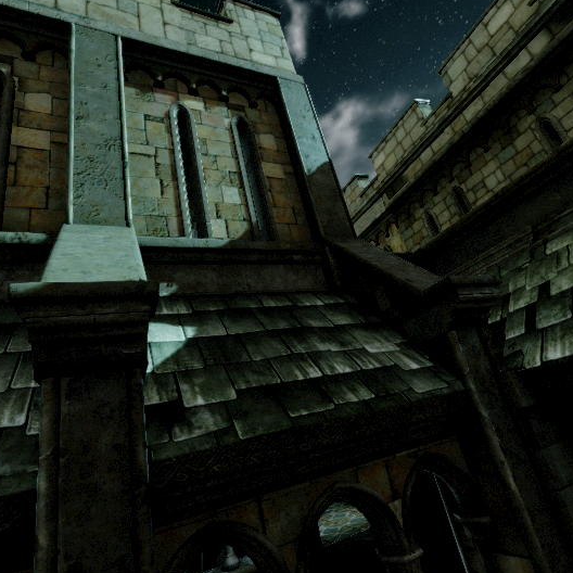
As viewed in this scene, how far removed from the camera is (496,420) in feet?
10.2

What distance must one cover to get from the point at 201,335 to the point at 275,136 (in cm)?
416

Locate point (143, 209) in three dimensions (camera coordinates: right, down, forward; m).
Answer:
(-1.80, -0.96, 4.37)

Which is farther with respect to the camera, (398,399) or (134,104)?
(134,104)

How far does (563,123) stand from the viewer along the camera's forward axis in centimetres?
693

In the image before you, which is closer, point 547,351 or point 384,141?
point 547,351

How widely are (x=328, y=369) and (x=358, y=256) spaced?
1754 millimetres

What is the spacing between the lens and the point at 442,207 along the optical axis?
9.45 meters

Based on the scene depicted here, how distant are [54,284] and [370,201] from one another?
1087 centimetres

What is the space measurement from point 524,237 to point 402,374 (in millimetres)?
2687

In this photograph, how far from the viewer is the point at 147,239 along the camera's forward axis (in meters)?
4.00

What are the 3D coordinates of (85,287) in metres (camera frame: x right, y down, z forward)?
(-1.09, 0.00, 1.86)

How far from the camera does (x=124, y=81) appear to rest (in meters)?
5.15

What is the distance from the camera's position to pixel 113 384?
2.01 m

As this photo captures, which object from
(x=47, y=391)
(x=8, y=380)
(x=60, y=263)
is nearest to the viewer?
(x=47, y=391)

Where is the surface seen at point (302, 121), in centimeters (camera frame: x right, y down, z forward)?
(27, -286, 607)

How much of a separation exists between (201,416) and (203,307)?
153 centimetres

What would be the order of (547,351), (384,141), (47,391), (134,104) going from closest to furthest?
(47,391)
(547,351)
(134,104)
(384,141)

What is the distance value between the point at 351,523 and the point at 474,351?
27.2ft

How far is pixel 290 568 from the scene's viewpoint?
2285mm

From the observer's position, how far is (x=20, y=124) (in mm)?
4193

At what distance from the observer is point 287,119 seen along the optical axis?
5.94m

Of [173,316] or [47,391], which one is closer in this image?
[47,391]
